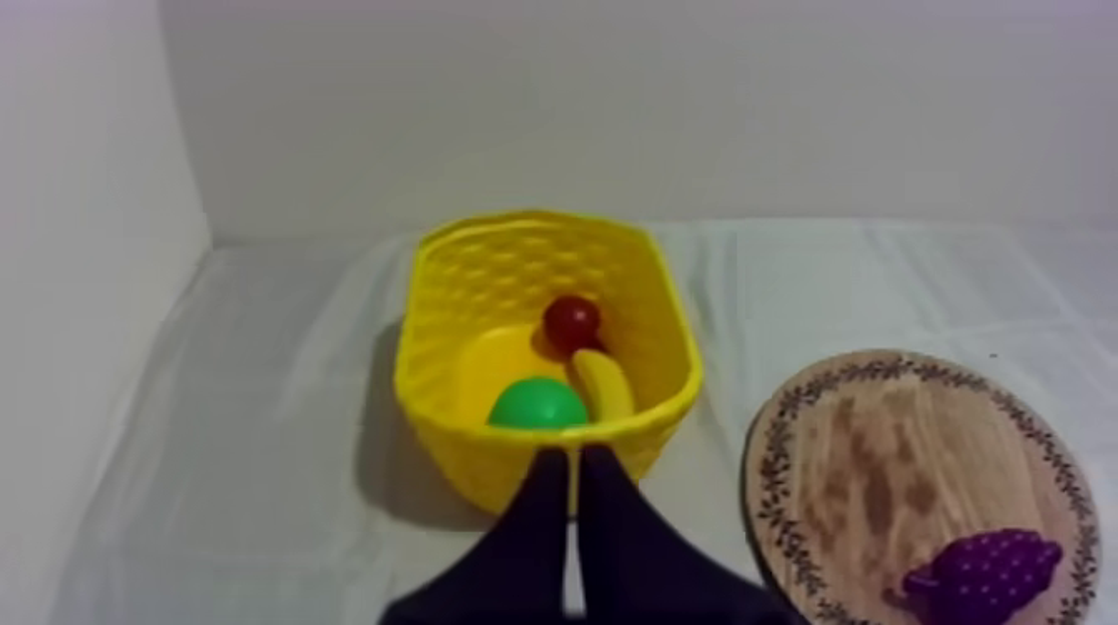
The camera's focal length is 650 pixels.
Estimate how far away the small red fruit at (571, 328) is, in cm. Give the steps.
Physical span ≈ 4.7 cm
Endpoints: (568, 295), (574, 352)
Span in pixels = sqrt((574 - 568)^2 + (352 - 295)^2) = 57 px
Distance from the camera = focal length * physical span / span in pixels = 650 * 4.7 / 57 = 53.6 cm
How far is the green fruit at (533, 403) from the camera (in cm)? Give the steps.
Physical span ≈ 6.0 cm
Endpoints: (496, 403), (583, 403)
Span in pixels = 583 - 496 = 87 px
Distance from the camera = focal length * physical span / span in pixels = 650 * 6.0 / 87 = 44.8 cm
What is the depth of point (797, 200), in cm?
71.1
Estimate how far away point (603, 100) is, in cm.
63.7
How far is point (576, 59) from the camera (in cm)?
60.8
